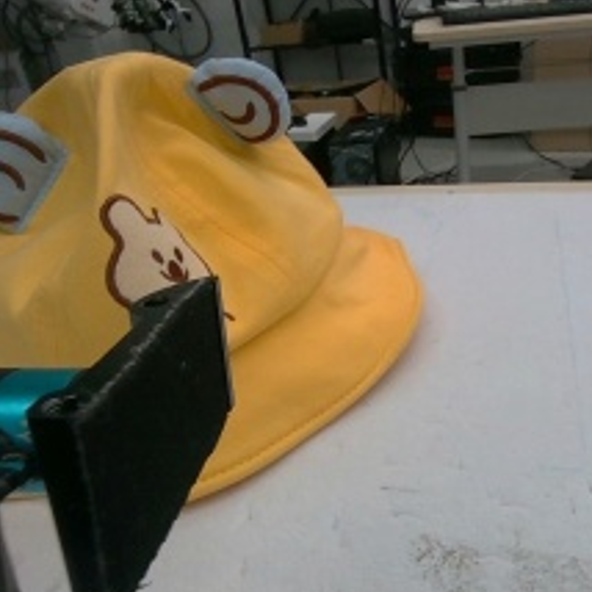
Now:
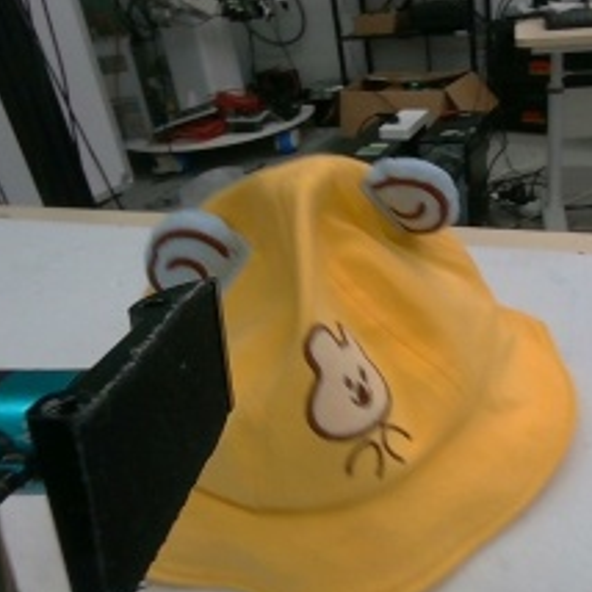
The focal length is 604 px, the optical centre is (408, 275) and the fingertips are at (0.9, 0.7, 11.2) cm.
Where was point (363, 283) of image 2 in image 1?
[188, 179]
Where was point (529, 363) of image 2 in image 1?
[378, 269]
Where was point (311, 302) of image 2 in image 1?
[111, 174]
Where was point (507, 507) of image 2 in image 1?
[344, 392]
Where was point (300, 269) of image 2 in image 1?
[101, 145]
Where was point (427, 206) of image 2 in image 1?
[256, 107]
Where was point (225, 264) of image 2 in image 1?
[41, 167]
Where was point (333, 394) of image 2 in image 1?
[137, 264]
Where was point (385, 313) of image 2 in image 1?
[212, 207]
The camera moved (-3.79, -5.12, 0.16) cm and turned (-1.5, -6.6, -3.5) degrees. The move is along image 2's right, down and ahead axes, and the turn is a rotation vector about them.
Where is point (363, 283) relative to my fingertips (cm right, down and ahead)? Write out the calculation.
In image 1: (188, 179)
Lens distortion: small
Corrected for the turn = (188, 179) rotated by (1.5, 6.6, 3.5) degrees = (270, 155)
Shift in y = 155 - 283 = -128 px
Pixels from centre = 155 - 275 = -120 px
Depth = (focal length * move down - pixels from centre * move ahead) / shift = (604 * (-5.12) - (-120) * 0.16) / (-128) = (-3092.48 - (-19.2)) / (-128) = -3073.28 / (-128) = 24.0 cm
Right of the camera = (x - centre x) * depth / focal length = (363 - 408) * 24.0 / 604 = -1.8 cm
Down from the camera = (y - centre y) * depth / focal length = (283 - 275) * 24.0 / 604 = 0.3 cm
Offset = (right, down, depth) - fingertips = (-1.8, 0.3, 24.0) - (0.9, 0.7, 11.2) = (-2.7, -0.4, 12.8) cm
Between the fingers? no
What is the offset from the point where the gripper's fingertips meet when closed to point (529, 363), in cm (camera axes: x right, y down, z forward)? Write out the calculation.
In image 1: (378, 269)
Lens distortion: small
Corrected for the turn = (378, 269) rotated by (1.5, 6.6, 3.5) degrees = (449, 253)
Shift in y = 253 - 363 = -110 px
Pixels from centre = 253 - 275 = -22 px
Depth = (focal length * move down - pixels from centre * move ahead) / shift = (604 * (-5.12) - (-22) * 0.16) / (-110) = (-3092.48 - (-3.52)) / (-110) = -3088.96 / (-110) = 28.1 cm
Right of the camera = (x - centre x) * depth / focal length = (529 - 408) * 28.1 / 604 = 5.6 cm
Down from the camera = (y - centre y) * depth / focal length = (363 - 275) * 28.1 / 604 = 4.1 cm
Offset = (right, down, depth) - fingertips = (5.6, 4.1, 28.1) - (0.9, 0.7, 11.2) = (4.7, 3.4, 16.9) cm
Between the fingers? no
